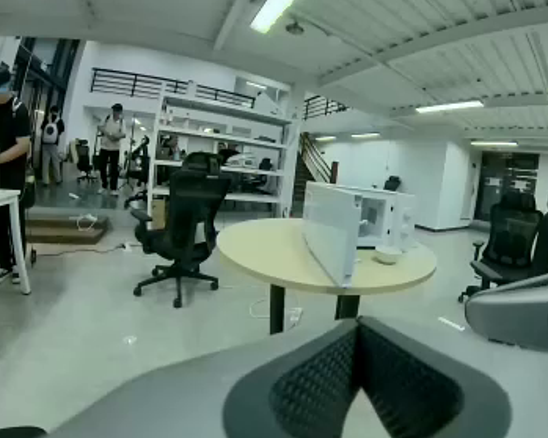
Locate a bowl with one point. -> [387, 256]
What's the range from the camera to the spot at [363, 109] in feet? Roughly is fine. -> The spot at [363, 109] sits 14 feet from the camera.
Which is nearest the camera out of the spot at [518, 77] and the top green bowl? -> I don't see any top green bowl in this image.
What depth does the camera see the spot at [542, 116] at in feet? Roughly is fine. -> In this image, the depth of the spot at [542, 116] is roughly 8 feet.
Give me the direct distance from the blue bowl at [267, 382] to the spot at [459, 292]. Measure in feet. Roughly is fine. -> I don't see any blue bowl in this image.
